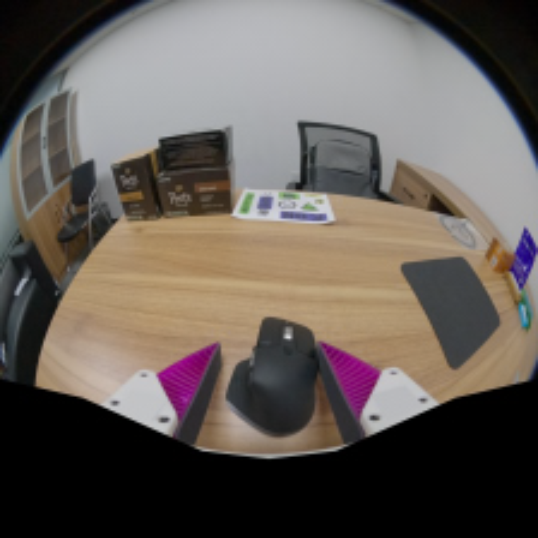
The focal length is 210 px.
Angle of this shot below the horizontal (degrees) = 45
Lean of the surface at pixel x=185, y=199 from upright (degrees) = 2
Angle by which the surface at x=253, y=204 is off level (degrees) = 1
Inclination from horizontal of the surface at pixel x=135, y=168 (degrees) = 89
